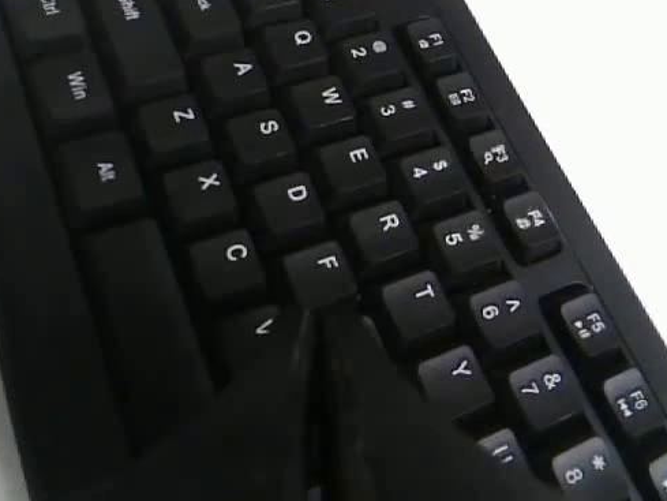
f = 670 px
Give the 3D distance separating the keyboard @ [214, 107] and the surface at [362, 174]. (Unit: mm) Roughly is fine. 40
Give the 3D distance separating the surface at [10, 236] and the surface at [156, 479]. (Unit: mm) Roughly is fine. 105
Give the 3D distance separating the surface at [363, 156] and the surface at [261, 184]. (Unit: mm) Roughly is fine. 27
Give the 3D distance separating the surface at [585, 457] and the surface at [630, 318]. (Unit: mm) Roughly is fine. 38
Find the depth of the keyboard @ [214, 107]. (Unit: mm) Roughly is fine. 164
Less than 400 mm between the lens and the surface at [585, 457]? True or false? true
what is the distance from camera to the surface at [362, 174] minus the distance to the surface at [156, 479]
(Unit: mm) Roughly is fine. 103
